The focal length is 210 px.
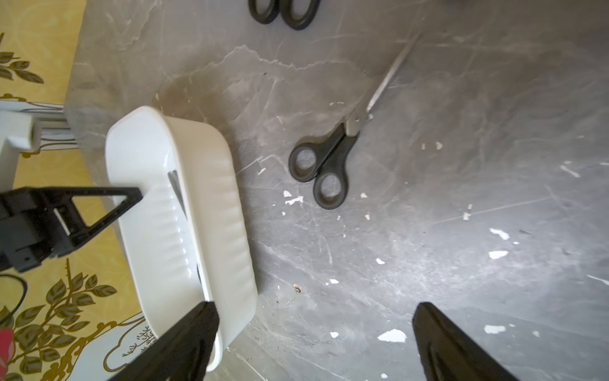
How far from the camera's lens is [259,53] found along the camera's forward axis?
20.7cm

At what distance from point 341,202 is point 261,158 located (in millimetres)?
99

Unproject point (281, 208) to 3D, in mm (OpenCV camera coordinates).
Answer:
(-30, 17, 231)

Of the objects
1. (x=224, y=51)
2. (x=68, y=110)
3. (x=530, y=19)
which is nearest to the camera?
(x=530, y=19)

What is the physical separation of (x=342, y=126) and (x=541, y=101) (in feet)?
0.387

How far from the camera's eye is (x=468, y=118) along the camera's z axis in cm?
13.9

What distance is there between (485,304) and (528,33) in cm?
16.3

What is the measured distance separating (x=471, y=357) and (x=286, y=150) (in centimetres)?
18.5

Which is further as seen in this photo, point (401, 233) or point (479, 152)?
point (401, 233)

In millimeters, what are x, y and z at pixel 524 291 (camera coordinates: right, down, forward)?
(143, 62, 141)

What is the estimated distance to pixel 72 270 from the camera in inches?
18.04

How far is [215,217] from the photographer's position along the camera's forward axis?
0.206 meters

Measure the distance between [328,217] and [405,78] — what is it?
121mm

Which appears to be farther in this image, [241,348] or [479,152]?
[241,348]

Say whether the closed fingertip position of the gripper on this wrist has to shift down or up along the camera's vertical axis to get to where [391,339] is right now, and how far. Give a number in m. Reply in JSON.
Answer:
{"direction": "down", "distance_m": 0.076}

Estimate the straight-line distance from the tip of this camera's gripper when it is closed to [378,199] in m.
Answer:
0.110

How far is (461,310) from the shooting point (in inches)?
6.39

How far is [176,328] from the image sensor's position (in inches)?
3.03

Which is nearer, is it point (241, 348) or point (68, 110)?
point (241, 348)

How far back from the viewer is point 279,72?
20.1cm

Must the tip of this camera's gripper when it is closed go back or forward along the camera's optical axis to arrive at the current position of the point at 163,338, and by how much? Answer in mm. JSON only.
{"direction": "back", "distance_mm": 23}

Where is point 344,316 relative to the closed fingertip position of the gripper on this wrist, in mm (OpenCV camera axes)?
(36, 67, 121)

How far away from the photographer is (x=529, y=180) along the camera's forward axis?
0.427 feet

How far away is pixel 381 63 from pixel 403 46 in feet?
0.054

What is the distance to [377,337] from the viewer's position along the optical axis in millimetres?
202

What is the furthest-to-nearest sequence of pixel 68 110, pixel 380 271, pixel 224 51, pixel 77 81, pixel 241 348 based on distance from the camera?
1. pixel 68 110
2. pixel 77 81
3. pixel 241 348
4. pixel 224 51
5. pixel 380 271

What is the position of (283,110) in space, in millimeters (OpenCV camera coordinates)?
(-24, -73, 206)
